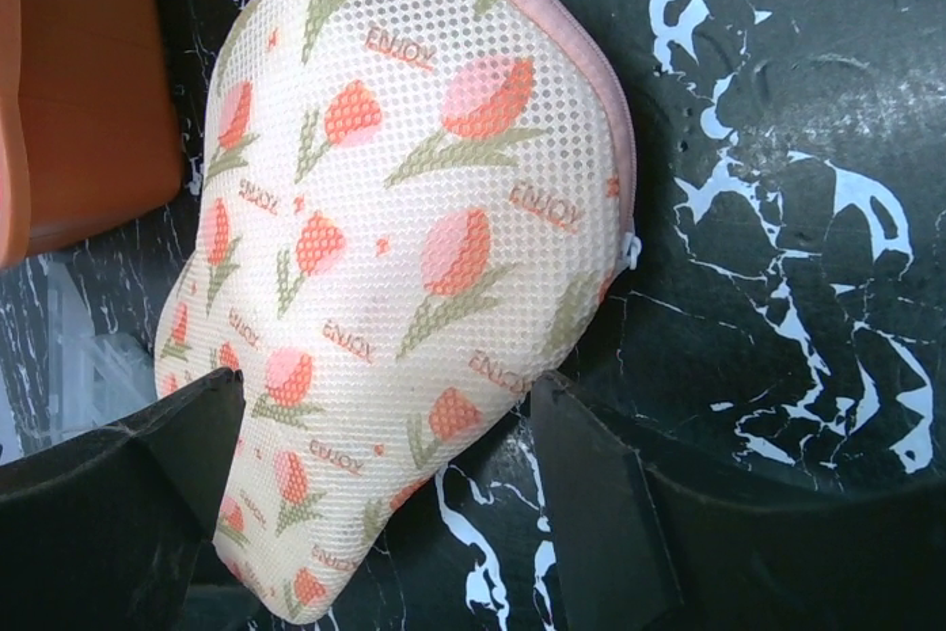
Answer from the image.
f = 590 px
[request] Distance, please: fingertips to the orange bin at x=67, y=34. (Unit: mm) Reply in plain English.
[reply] The orange bin at x=67, y=34 is 270 millimetres away.
